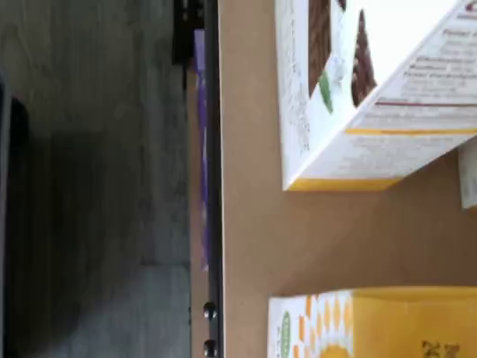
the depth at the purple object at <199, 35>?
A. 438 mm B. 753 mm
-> B.
